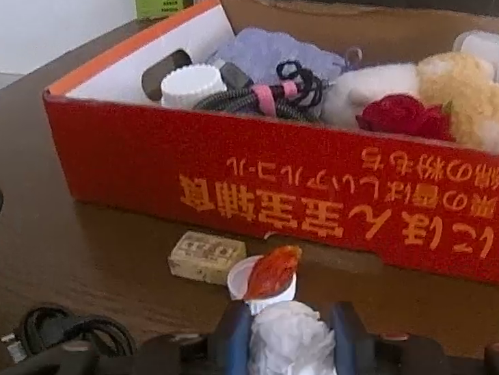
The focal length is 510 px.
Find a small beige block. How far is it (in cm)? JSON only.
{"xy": [208, 256], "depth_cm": 23.4}
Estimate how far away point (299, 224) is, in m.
0.243
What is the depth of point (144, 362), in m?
0.082
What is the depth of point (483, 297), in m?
0.219
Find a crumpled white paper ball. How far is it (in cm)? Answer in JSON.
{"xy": [294, 359], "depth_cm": 12.0}
